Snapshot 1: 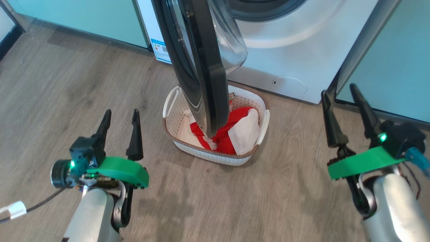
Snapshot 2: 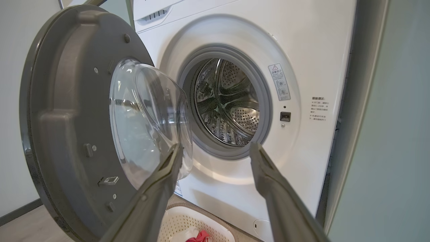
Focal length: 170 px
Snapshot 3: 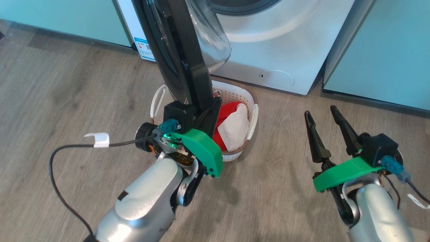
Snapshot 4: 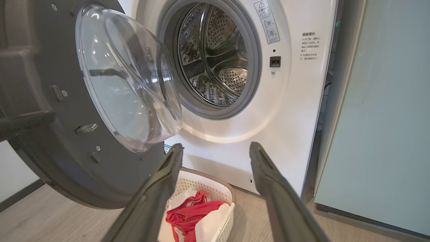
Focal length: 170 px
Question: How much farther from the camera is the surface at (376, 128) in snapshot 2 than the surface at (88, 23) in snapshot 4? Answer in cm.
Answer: 5.6 cm

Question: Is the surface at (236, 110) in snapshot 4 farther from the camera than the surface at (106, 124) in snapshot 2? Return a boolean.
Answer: true

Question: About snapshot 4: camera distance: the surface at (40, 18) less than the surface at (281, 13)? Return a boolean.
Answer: true

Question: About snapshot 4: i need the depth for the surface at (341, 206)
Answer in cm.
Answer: 44.3 cm

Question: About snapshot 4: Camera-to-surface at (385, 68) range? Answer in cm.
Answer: 26.0 cm

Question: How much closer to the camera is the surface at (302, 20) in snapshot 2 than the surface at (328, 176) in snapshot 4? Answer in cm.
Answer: 13.6 cm

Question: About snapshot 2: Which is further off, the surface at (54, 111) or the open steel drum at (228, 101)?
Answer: the open steel drum at (228, 101)

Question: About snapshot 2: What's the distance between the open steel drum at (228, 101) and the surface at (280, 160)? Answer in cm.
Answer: 42.4 cm

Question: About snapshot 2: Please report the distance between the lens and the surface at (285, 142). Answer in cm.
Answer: 39.9 cm

